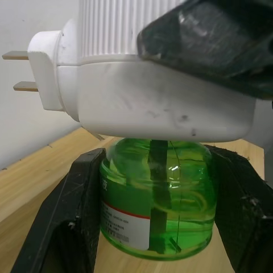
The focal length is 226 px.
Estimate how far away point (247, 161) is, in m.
0.076
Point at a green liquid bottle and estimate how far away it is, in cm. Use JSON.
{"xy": [159, 197], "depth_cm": 6.6}
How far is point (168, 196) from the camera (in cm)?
6.7
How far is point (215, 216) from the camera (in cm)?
8.0
